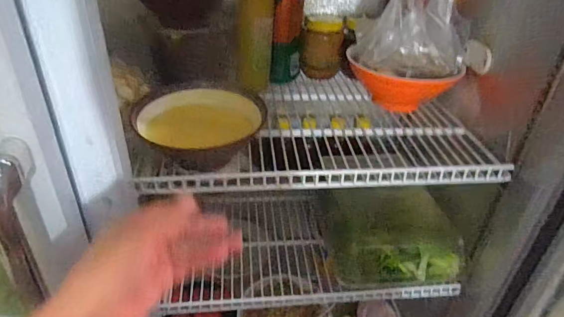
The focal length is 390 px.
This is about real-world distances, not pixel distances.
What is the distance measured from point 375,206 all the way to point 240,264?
264 mm

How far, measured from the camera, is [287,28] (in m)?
0.72

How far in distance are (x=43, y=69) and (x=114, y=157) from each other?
0.342 ft

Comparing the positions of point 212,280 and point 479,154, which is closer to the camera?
point 479,154

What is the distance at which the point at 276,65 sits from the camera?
73.3 cm

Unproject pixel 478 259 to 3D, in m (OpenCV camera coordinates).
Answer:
(0.323, 0.166, 0.636)

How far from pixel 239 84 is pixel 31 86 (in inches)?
15.48

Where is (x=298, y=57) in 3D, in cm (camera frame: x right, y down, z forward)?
(3.2, -19.9, 76.3)

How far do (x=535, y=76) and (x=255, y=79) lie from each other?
42.7cm

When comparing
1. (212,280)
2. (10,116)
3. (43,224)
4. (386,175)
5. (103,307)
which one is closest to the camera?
(103,307)

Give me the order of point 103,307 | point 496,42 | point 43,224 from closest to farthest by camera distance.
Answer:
point 103,307 < point 43,224 < point 496,42

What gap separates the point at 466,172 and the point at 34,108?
1.665ft

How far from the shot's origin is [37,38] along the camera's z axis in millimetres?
326

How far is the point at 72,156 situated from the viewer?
388mm

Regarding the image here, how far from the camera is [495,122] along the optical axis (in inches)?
23.32

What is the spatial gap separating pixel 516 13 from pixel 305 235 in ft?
1.67

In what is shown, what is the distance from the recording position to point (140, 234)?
27.8 centimetres

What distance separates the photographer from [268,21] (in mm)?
685

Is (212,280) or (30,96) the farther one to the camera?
(212,280)

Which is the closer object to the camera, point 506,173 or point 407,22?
point 506,173

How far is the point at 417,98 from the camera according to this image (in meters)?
0.64

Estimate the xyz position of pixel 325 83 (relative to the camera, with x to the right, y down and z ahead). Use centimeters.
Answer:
(8.6, -14.9, 77.4)

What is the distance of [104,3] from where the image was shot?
0.54 m
